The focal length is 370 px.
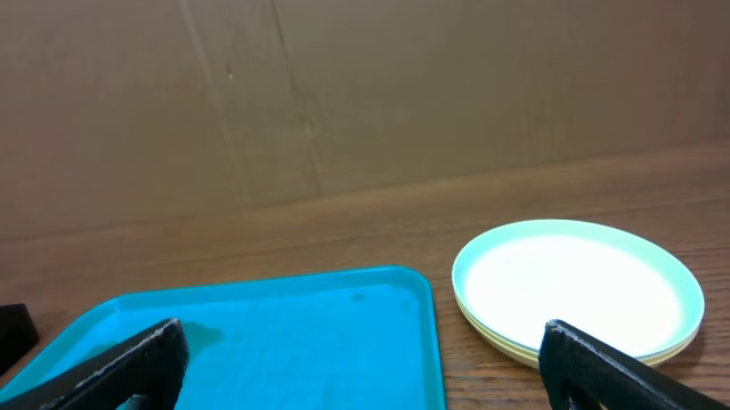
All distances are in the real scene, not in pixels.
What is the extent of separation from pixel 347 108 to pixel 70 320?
473 mm

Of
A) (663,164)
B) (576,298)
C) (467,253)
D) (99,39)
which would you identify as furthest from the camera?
(99,39)

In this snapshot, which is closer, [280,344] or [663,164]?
[280,344]

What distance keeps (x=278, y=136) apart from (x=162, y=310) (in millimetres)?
318

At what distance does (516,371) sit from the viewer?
0.27m

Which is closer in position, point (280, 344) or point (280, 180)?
point (280, 344)

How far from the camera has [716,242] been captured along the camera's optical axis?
349mm

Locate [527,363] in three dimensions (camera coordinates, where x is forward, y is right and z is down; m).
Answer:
(0.274, 0.123, 0.120)

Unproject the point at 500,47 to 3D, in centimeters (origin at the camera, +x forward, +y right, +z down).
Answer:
(52.1, 19.6, -22.2)

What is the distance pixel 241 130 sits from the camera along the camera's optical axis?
0.62 m

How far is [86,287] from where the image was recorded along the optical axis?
1.741 feet

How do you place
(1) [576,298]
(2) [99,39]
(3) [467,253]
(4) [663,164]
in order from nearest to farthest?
(1) [576,298], (3) [467,253], (4) [663,164], (2) [99,39]

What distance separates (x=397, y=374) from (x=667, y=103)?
0.55 metres

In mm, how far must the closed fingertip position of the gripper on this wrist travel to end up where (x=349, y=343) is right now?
254

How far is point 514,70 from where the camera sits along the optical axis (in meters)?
0.53

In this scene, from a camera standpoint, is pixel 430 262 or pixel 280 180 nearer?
pixel 430 262

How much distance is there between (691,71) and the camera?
0.50 metres

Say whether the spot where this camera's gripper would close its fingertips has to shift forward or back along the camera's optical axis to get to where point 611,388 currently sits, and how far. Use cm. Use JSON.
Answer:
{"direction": "back", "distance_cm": 2.6}

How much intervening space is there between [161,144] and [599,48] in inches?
27.81

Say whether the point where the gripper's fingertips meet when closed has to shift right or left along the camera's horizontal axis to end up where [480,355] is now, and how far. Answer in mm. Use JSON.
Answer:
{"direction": "right", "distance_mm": 95}

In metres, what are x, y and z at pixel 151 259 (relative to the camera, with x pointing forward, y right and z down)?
(0.571, -0.327, 0.086)

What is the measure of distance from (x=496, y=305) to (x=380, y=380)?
12.5cm

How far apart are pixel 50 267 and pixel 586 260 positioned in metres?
0.80

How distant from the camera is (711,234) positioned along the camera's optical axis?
360 mm

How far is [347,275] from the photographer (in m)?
0.40

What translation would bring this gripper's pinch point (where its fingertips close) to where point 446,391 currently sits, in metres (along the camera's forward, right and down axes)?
(0.178, 0.063, 0.104)

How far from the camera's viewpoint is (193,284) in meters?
0.48
